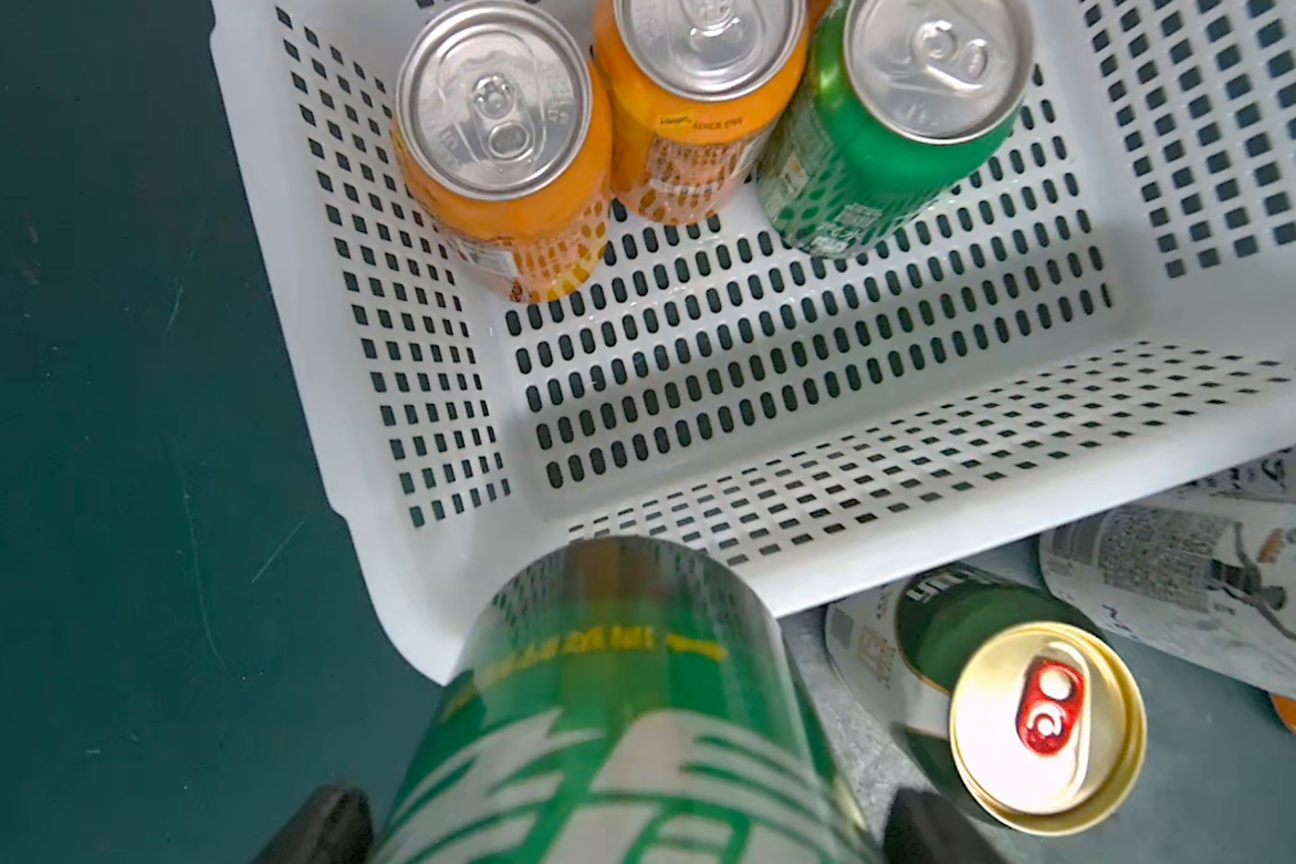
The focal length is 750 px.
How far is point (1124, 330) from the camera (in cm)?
31.5
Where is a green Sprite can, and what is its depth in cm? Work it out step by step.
Position in the image: (902, 110)
Edges: (807, 66), (999, 147)
Apparent span = sqrt((999 - 807)^2 + (147 - 66)^2) = 208 px
Physical span: about 5.9 cm
Depth = focal length * physical span / apparent span = 750 * 5.9 / 208 = 21.3 cm
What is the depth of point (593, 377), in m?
0.32
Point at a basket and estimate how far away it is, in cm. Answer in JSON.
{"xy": [1212, 266], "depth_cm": 29.2}
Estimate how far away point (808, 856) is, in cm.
6.6
